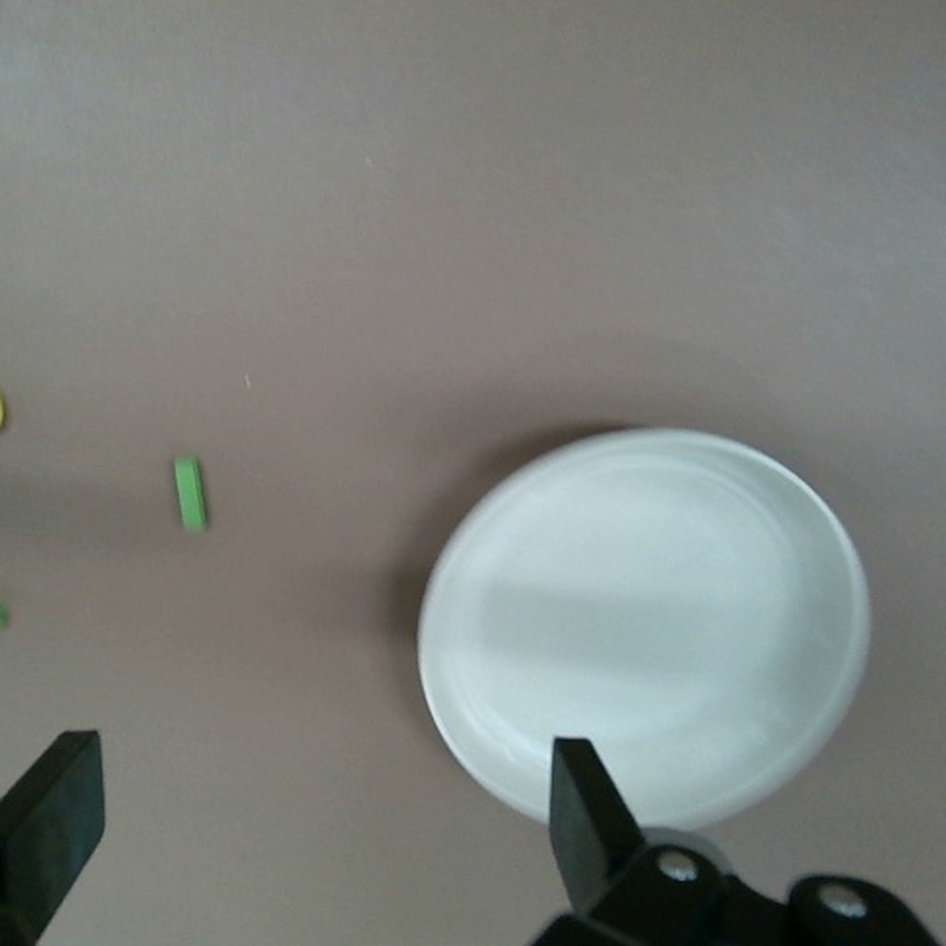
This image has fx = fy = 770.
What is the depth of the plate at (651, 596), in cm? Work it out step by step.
Actual size ≈ 19.9 cm
Opposite edges: (420, 628), (868, 628)
Size in the image = 868 - 420 = 448 px
Depth = focal length * actual size / size in the image = 770 * 19.9 / 448 = 34.2 cm
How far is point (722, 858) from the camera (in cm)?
39.7
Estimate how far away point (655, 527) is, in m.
0.346
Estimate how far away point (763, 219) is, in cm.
31.4
